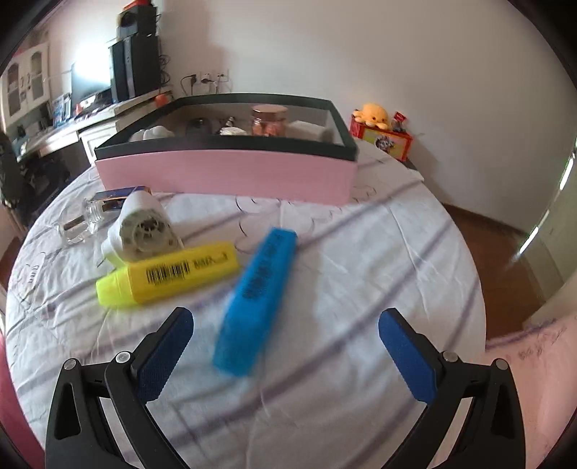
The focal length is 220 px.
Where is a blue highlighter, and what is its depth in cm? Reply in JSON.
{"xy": [249, 318], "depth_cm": 10.6}
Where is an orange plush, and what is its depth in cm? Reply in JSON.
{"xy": [373, 114], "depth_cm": 91.3}
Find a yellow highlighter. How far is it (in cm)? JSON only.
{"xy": [141, 282], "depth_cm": 11.6}
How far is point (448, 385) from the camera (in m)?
0.046
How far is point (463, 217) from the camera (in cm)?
151.2
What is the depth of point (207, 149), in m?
0.169
